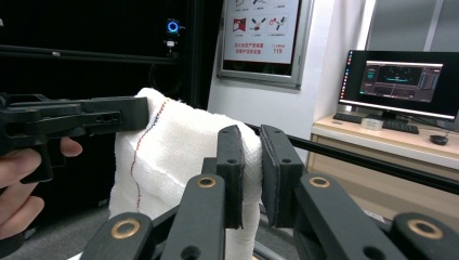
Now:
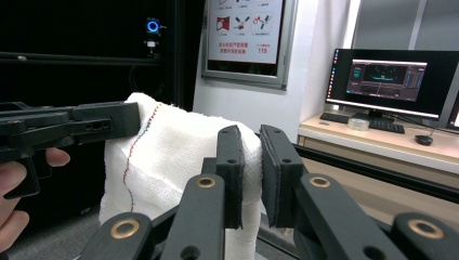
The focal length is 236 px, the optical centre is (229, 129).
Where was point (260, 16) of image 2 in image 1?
[276, 18]
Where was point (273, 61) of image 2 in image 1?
[288, 61]
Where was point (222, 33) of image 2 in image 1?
[238, 33]
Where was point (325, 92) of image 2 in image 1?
[338, 93]
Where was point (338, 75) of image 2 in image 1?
[351, 76]
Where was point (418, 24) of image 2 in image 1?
[434, 26]
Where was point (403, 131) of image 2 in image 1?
[417, 132]
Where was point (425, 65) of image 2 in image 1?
[441, 66]
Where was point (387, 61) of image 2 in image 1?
[401, 62]
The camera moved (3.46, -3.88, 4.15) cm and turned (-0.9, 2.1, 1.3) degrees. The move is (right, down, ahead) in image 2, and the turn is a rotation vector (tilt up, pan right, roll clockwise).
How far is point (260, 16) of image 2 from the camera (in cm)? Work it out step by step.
Match in image 1: (276, 18)
Lens distortion: small
Without the rotation = (276, 18) rotated by (0.9, -2.1, -1.3) degrees = (265, 13)
Disparity in x = 265 - 260 = 5 px, too small to triangulate
Depth by eye: about 131.4 cm
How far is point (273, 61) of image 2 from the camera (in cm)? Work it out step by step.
Match in image 1: (288, 61)
Lens distortion: small
Without the rotation = (288, 61) rotated by (0.9, -2.1, -1.3) degrees = (278, 56)
Disparity in x = 278 - 273 = 5 px, too small to triangulate
Depth by eye: about 132.1 cm
